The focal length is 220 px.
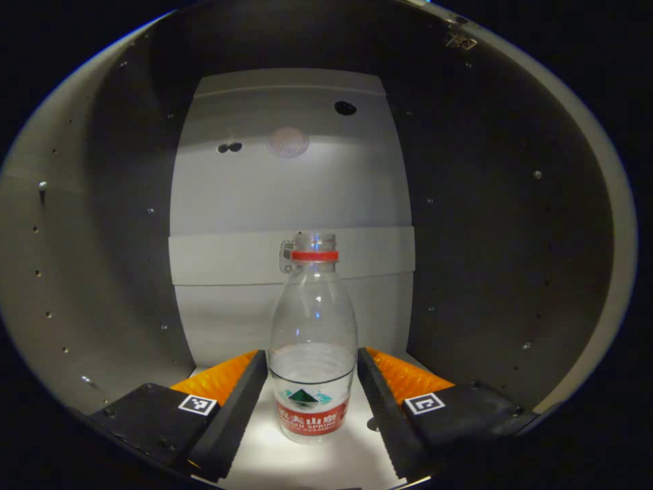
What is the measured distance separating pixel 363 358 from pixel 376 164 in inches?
11.37

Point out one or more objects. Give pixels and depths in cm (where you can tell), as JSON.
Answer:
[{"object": "bottle", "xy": [313, 347], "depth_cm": 11.7}, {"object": "cabinet", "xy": [81, 271]}]

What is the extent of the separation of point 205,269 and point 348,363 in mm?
227

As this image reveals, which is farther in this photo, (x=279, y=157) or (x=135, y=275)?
(x=279, y=157)

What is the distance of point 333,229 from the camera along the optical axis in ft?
0.94

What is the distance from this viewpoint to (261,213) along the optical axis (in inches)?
10.75

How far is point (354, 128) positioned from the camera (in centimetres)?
30.1

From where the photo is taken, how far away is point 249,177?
27.2 centimetres

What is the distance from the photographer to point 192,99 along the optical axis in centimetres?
25.4

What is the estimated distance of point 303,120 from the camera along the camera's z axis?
0.950ft

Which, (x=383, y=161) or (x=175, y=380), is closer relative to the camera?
(x=175, y=380)

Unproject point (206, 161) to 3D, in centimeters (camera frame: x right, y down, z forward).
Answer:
(-17.3, -14.1, 26.2)

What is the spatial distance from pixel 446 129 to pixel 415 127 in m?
0.07

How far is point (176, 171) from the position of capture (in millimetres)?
254

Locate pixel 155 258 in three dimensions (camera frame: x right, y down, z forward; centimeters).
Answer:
(-21.4, 1.8, 21.2)

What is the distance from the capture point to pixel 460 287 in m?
0.21

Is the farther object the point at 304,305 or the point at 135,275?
the point at 135,275

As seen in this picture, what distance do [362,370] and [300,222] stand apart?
212mm
